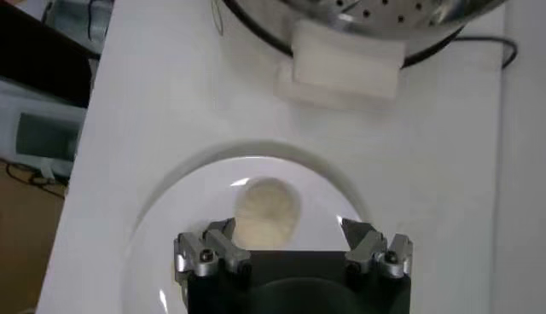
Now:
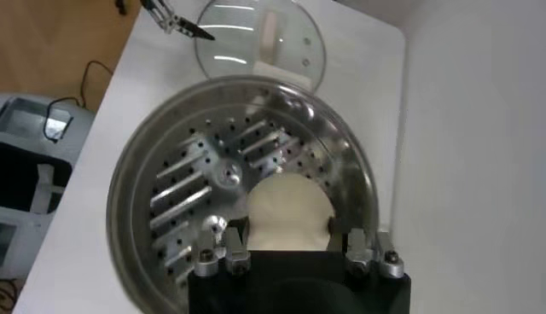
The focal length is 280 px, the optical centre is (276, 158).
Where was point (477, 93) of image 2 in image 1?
out of view
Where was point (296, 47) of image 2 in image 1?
out of view
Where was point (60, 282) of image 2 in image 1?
[127, 90]
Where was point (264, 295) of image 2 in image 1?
on the gripper
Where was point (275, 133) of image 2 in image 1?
out of view
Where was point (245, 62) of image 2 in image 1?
out of view
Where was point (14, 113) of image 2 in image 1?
[59, 18]
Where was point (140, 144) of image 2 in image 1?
out of view
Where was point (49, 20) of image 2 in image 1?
out of view
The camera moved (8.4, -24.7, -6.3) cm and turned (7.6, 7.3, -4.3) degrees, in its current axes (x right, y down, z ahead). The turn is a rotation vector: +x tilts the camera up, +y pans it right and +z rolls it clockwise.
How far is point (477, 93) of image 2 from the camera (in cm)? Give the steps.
Same point in image 1: out of view, so can't triangulate
Depth by eye ≈ 46.2 cm
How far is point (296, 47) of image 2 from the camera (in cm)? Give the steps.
Same point in image 1: out of view, so can't triangulate
Depth by eye ≈ 61.3 cm
